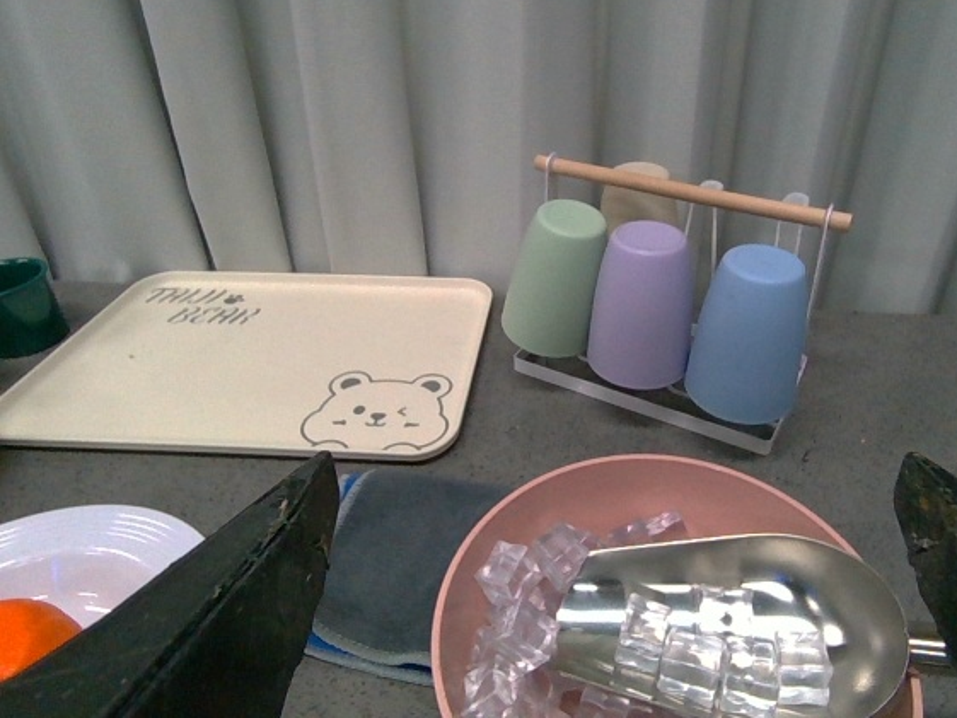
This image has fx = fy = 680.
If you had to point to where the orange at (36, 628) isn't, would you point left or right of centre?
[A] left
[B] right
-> B
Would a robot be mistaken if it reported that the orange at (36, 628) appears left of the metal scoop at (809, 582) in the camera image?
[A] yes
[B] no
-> B
